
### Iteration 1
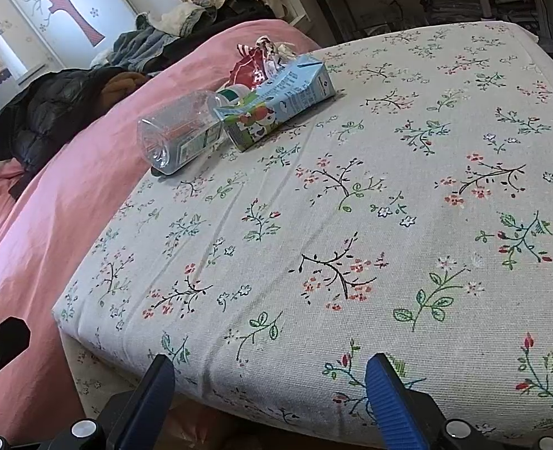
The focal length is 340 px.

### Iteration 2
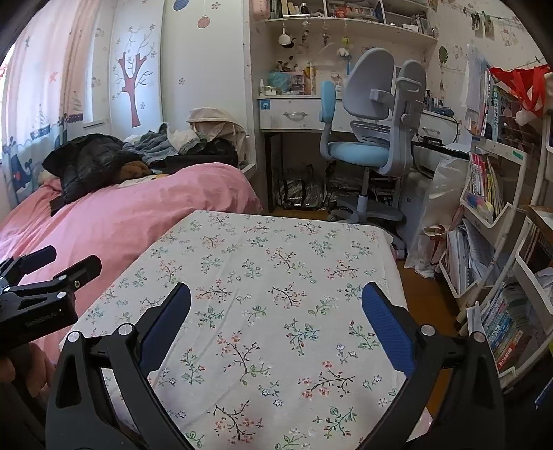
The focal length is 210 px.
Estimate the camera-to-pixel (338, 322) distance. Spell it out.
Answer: twenty-six centimetres
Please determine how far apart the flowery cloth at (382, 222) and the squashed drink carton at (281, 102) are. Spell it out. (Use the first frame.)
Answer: nineteen centimetres
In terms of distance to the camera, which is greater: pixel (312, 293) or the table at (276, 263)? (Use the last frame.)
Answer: the table at (276, 263)
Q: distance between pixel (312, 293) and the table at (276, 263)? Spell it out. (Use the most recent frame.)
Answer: ten centimetres
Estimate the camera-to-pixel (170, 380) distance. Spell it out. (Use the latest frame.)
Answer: eighteen centimetres
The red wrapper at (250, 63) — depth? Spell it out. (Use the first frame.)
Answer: forty-four centimetres
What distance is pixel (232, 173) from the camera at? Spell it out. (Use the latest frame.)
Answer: eighty centimetres
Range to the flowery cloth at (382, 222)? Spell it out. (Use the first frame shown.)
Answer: twenty centimetres
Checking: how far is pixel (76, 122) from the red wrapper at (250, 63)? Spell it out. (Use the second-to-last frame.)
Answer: seventy-four centimetres
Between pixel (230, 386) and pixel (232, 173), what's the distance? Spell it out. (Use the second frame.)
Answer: seventy-four centimetres
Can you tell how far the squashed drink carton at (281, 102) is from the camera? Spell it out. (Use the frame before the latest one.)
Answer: thirty-three centimetres
